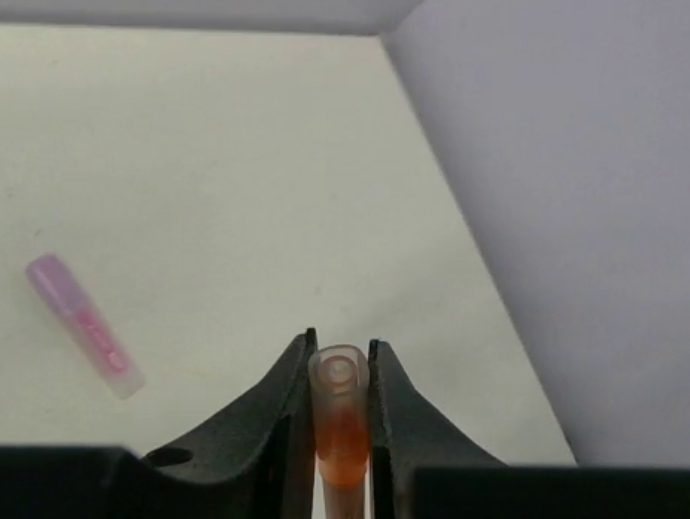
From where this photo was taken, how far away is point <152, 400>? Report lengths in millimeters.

455 mm

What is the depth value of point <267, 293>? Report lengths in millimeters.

555 mm

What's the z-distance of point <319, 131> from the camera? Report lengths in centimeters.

67.5 cm

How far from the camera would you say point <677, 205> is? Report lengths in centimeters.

64.8 cm

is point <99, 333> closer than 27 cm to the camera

no

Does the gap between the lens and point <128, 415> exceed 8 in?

yes

